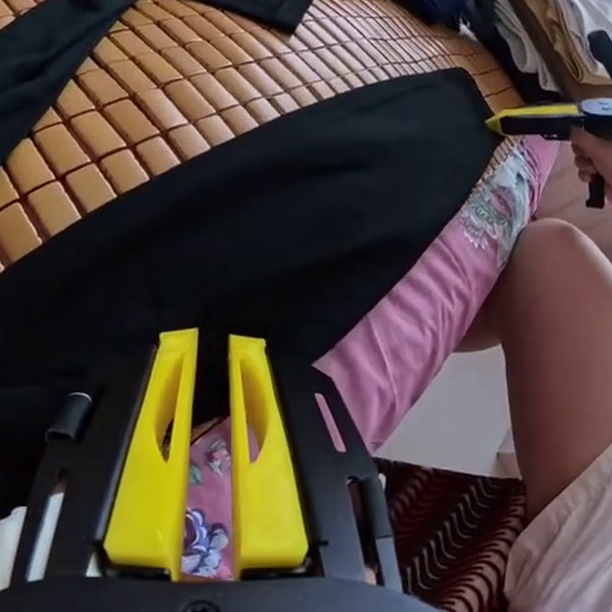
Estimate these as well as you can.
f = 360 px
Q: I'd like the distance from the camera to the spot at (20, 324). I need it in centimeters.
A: Measured from the camera, the spot at (20, 324) is 12.9 cm away.
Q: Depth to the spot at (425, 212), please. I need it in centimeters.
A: Seen from the camera, the spot at (425, 212) lies at a depth of 27.7 cm.
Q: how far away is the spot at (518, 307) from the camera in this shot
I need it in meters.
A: The z-distance from the camera to the spot at (518, 307) is 0.356 m.
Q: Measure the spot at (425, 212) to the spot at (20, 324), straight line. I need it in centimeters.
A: The direct distance between the spot at (425, 212) and the spot at (20, 324) works out to 27.9 cm.
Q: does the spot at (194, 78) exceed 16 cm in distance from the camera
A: yes
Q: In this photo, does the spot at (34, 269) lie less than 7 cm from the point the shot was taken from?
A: no
